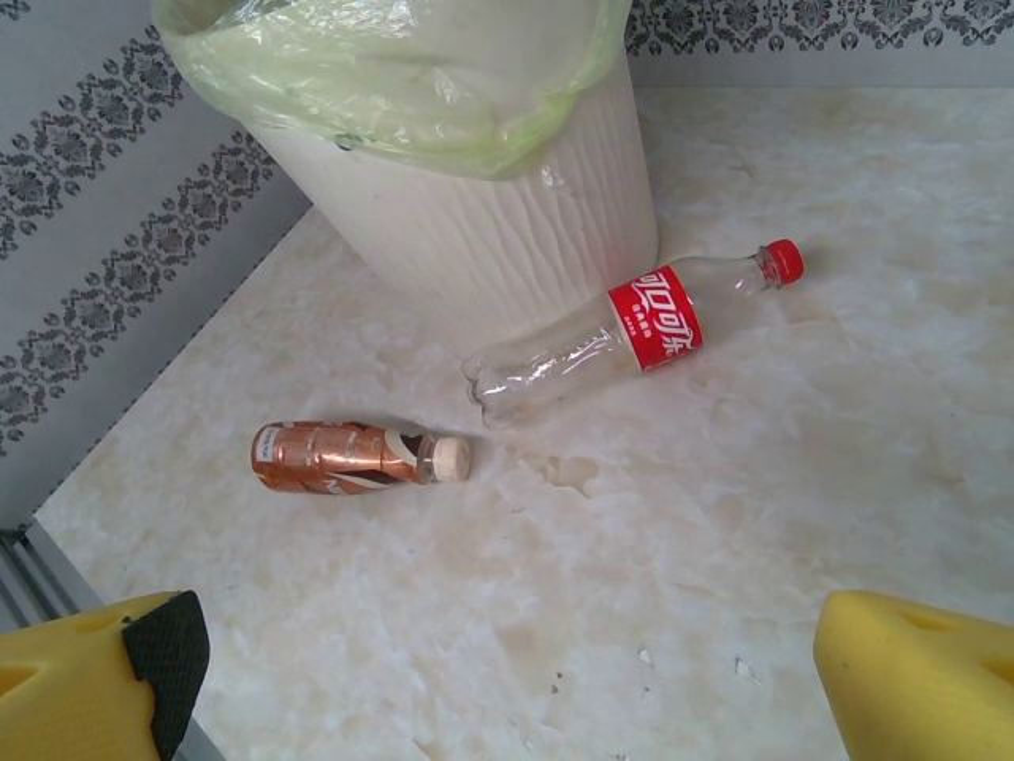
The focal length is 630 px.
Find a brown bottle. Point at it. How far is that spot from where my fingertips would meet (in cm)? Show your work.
Where the fingertips would meet: at (511, 622), depth ≈ 9.3 cm
Brown bottle: at (341, 455), depth ≈ 45.2 cm
Ahead = object depth − fingertip depth = 45.2 − 9.3 = 35.9 cm
Right of the fingertips ≈ -12.1 cm
Down from the fingertips ≈ 1.4 cm
Straight-line distance = √(ahead² + right² + down²) = √(35.9² + (-12.1)² + 1.4²) = 37.9 cm
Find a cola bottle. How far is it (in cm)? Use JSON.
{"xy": [634, 325], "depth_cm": 41.4}
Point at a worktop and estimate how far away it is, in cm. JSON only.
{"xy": [761, 523], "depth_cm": 36.4}
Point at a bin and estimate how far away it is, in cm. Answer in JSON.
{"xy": [523, 206], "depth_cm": 36.3}
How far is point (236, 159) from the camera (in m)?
0.768
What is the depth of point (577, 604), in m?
0.378
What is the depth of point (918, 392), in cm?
37.2
